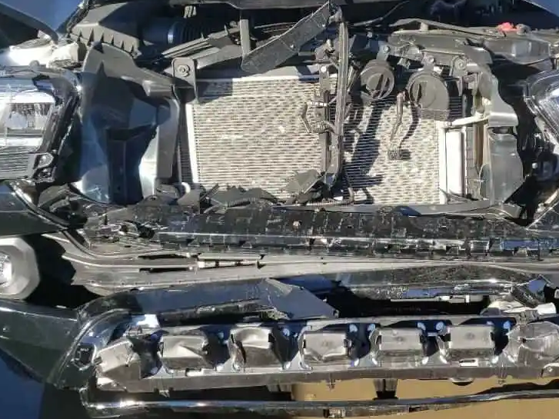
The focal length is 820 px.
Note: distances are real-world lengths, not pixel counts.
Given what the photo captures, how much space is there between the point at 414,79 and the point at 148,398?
1164 millimetres

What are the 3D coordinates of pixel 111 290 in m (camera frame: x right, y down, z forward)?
(-0.46, 0.22, 2.29)

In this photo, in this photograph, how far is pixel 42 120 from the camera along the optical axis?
2316 mm

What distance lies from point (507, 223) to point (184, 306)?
0.87 m

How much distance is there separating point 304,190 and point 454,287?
548 millimetres

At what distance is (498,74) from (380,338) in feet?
3.02

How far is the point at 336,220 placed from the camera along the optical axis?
215 centimetres

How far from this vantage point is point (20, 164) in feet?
7.43

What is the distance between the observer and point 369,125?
249cm

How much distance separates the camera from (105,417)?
2524 mm

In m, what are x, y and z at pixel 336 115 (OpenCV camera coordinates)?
(0.16, -0.27, 2.35)

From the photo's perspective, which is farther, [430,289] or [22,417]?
[22,417]

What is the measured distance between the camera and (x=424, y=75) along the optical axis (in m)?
2.36

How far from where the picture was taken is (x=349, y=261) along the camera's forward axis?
2151 mm

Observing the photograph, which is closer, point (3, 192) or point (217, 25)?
point (3, 192)

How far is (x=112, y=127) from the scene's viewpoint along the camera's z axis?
2468 millimetres

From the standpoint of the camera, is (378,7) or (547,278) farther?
(378,7)

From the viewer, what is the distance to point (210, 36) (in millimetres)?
2575

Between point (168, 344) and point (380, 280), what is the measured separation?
560 millimetres

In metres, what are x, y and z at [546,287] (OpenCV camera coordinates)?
(0.70, 0.21, 2.14)

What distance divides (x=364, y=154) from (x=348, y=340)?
2.31 ft
